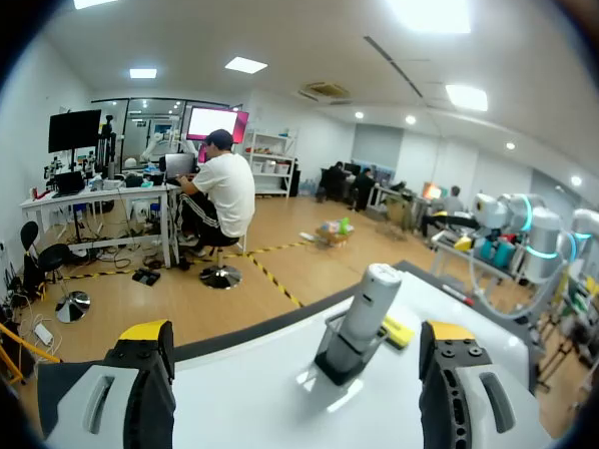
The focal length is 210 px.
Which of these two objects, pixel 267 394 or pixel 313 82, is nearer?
pixel 267 394

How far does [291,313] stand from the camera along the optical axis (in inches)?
16.49

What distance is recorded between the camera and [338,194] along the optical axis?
5.67 meters

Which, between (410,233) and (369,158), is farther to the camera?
(369,158)

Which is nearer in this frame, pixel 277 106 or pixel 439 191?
pixel 439 191

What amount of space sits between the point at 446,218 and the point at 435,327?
52.7 cm

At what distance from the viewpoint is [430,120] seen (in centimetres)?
336.5

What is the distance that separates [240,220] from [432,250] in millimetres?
3595

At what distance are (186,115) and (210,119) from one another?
11.133ft

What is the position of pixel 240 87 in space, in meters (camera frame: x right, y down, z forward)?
(-1.351, -3.191, 4.057)

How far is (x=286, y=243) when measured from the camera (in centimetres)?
265.5

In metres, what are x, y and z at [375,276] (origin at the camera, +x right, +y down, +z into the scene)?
(0.085, 0.057, 0.223)

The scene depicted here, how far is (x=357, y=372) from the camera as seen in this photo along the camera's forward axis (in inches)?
10.64

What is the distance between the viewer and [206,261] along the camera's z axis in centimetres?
191.4

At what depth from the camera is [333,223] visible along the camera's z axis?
2771 mm

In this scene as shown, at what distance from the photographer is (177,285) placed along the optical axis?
1477 mm

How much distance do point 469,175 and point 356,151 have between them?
3.27 m
